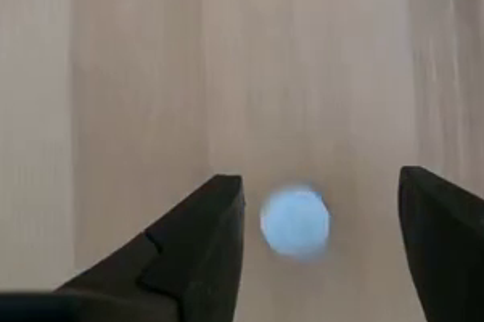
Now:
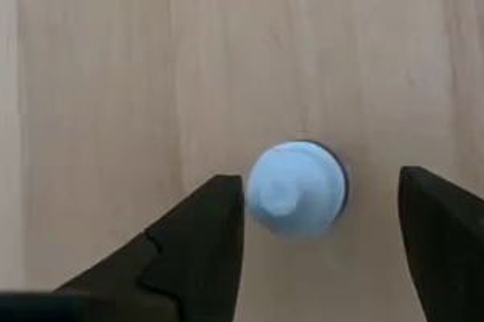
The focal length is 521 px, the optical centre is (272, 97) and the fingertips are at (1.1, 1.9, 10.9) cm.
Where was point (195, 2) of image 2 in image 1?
[224, 62]
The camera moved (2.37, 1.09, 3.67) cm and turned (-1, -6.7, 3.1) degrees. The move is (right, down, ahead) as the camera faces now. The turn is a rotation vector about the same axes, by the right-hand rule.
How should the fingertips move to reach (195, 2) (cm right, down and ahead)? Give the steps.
In image 1: (224, 62)
Lens distortion: small
Corrected for the turn = (224, 62) rotated by (1, 6.7, -3.1) degrees = (283, 54)
Parallax in x = 283 - 195 = 88 px
Pixels from centre = 283 - 272 = 11 px
Depth = (focal length × move right - pixels from centre × move ahead) / parallax = (521 × 2.37 - 11 × 3.67) / 88 = (1234.77 - 40.37) / 88 = 1194.4 / 88 = 13.6 cm
Right of the camera = (x - centre x) × depth / focal length = (195 - 272) × 13.6 / 521 = -2.0 cm
Down from the camera = (y - centre y) × depth / focal length = (2 - 97) × 13.6 / 521 = -2.5 cm
Offset = (right, down, depth) - fingertips = (-2.0, -2.5, 13.6) - (1.1, 1.9, 10.9) = (-3.1, -4.4, 2.7) cm
Would the fingertips close on that exact spot? no
